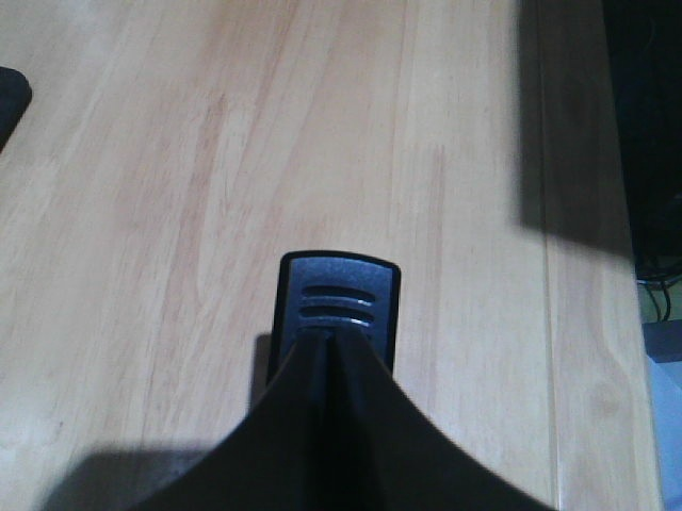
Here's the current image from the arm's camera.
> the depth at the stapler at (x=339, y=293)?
Its depth is about 4.9 inches.
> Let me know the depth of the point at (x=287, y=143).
Roughly 10.0 inches.
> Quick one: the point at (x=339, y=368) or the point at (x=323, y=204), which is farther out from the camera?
The point at (x=323, y=204).
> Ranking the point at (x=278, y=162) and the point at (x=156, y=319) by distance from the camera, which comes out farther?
The point at (x=278, y=162) is the more distant one.
